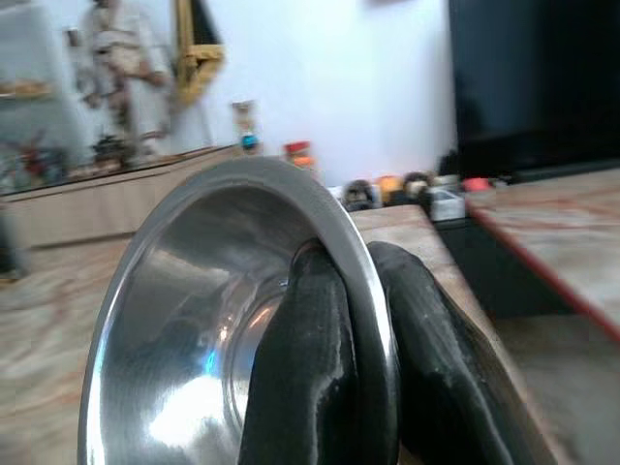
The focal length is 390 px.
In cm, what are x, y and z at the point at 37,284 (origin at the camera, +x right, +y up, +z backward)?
(-59.0, -11.5, -84.4)

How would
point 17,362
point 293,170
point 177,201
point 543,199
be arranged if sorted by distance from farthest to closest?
1. point 543,199
2. point 17,362
3. point 177,201
4. point 293,170

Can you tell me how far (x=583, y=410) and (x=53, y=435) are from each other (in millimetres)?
977

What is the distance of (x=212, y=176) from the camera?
11.6 cm

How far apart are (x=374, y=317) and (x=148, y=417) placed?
108 mm

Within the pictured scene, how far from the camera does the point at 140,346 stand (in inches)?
5.53

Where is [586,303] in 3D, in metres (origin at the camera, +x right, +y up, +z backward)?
(0.256, -0.067, -0.358)

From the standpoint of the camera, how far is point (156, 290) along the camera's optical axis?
142 mm

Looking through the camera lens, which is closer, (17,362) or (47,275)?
(17,362)

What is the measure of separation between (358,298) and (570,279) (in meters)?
0.43

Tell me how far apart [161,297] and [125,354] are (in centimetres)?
2.2

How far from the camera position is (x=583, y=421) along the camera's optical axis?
2.656ft

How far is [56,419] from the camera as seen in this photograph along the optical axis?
1.146 feet

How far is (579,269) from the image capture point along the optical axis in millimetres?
419

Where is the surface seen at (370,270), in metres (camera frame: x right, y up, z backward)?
(0.011, -0.007, -0.071)

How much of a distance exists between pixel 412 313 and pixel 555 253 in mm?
494

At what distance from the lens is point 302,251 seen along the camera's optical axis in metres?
0.09

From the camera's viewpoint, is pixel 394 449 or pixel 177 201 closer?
pixel 394 449

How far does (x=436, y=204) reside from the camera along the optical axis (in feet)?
3.83

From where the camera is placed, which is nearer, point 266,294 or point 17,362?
point 266,294

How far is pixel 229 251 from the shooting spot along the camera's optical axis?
141 millimetres

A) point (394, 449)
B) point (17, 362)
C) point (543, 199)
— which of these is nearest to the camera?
point (394, 449)

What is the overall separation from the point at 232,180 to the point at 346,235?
46 millimetres
